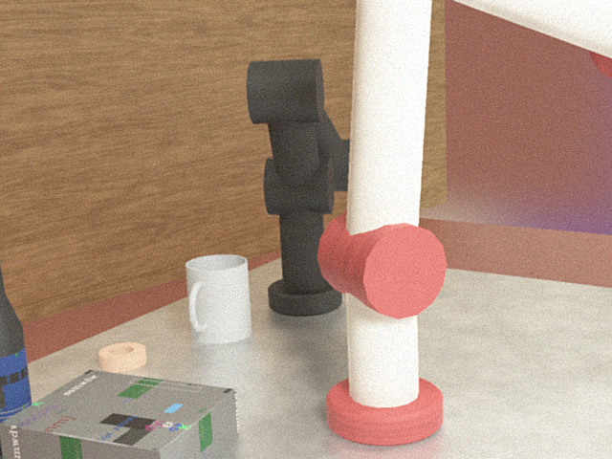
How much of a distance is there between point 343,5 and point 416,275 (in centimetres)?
472.3

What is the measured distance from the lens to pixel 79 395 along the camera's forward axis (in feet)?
3.459

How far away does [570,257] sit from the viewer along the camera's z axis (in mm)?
4967

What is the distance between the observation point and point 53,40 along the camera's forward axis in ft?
13.862

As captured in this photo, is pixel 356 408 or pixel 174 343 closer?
pixel 356 408

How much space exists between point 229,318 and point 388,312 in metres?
0.423

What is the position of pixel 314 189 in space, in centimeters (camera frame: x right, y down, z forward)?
(1.3, -6.1, 143.6)

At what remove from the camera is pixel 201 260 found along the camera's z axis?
1423 mm

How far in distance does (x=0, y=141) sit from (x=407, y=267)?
11.367ft

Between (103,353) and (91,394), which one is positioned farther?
(103,353)

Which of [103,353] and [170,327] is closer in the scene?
[103,353]

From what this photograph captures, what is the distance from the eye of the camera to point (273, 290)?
1.502 m

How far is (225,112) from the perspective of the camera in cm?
498.8

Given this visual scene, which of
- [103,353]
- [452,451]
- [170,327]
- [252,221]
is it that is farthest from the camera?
[252,221]

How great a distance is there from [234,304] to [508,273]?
3.545 metres

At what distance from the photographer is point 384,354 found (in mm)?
1028

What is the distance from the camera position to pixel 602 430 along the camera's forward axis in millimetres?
1039

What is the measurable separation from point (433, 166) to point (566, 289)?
4.833 meters

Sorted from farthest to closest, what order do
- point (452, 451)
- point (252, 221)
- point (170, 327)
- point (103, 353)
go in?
point (252, 221) → point (170, 327) → point (103, 353) → point (452, 451)

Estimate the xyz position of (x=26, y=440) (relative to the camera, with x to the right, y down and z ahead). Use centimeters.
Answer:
(-29.3, 22.1, 97.9)

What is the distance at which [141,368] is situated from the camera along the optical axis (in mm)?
1288

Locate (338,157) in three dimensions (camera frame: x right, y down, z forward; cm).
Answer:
(5.3, -12.0, 155.5)

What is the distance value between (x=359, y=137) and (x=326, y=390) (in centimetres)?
35.8
